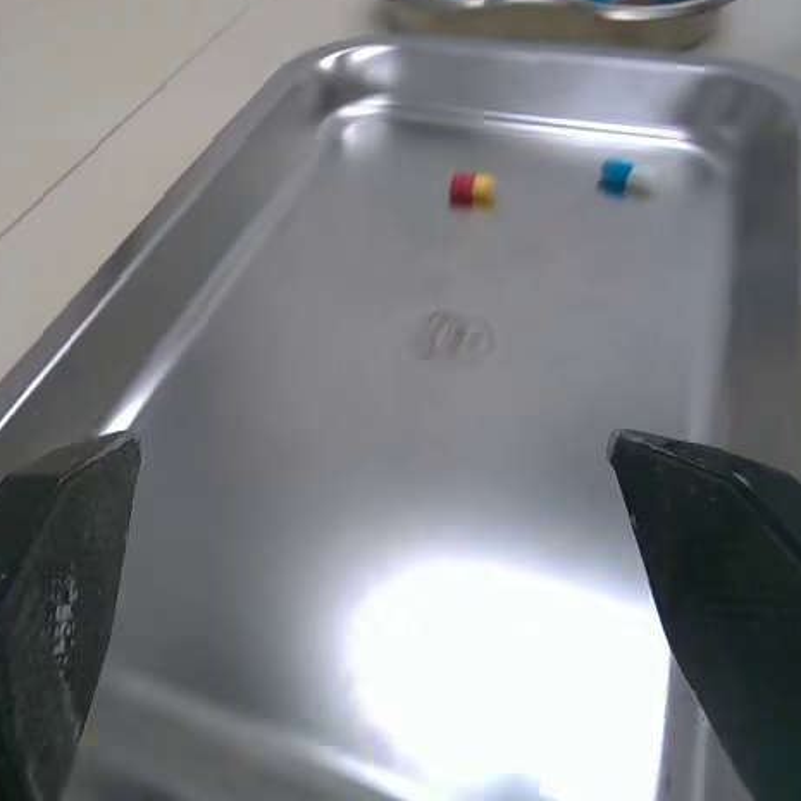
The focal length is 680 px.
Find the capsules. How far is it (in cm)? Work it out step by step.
Position in the image: (472, 190)
Endpoints: (450, 190), (495, 190)
Size in pixels = 495 - 450 = 45 px
Real size ~ 1.7 cm
Distance = focal length * real size / size in pixels = 680 * 1.7 / 45 = 25.7 cm
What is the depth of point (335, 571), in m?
0.174
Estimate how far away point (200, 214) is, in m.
0.251
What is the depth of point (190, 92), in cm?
34.3
